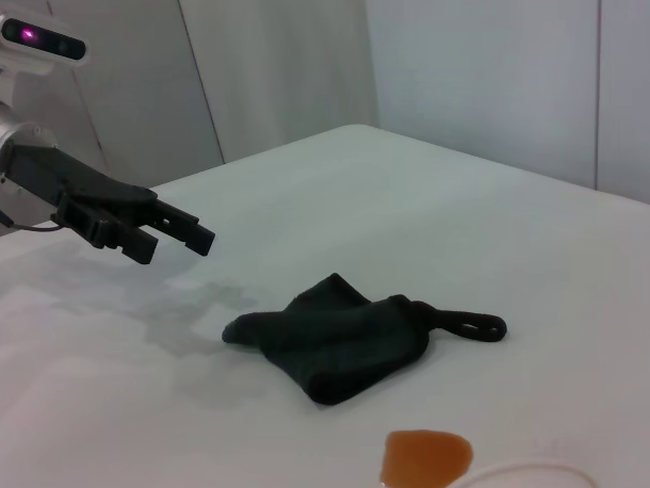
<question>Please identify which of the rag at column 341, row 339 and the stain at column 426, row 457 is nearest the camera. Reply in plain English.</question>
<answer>Checking the rag at column 341, row 339 against the stain at column 426, row 457, the one with less depth is the stain.</answer>
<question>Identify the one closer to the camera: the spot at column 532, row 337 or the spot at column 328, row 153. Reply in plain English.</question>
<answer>Between the spot at column 328, row 153 and the spot at column 532, row 337, the nearer to the camera turns out to be the spot at column 532, row 337.</answer>
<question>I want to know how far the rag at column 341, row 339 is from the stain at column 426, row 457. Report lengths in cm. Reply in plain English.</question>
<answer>The real-world distance between the rag at column 341, row 339 and the stain at column 426, row 457 is approximately 10.6 centimeters.</answer>
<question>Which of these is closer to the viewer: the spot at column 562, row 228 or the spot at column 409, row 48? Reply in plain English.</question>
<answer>In the depth comparison of the spot at column 562, row 228 and the spot at column 409, row 48, the closer one is the spot at column 562, row 228.</answer>
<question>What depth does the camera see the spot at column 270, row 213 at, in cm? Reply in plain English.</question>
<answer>Looking through the camera, the spot at column 270, row 213 is about 66.9 centimeters away.</answer>
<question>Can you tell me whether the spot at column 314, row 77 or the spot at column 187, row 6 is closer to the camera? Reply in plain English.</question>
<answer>Between the spot at column 314, row 77 and the spot at column 187, row 6, the one that comes first in depth is the spot at column 314, row 77.</answer>
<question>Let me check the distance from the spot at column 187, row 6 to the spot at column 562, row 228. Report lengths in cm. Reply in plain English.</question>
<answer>Straight-line distance, the spot at column 187, row 6 to the spot at column 562, row 228: 146.1 centimeters.</answer>
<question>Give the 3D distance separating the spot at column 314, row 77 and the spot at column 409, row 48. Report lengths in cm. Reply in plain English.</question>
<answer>distance from the spot at column 314, row 77 to the spot at column 409, row 48 is roughly 43.1 centimeters</answer>
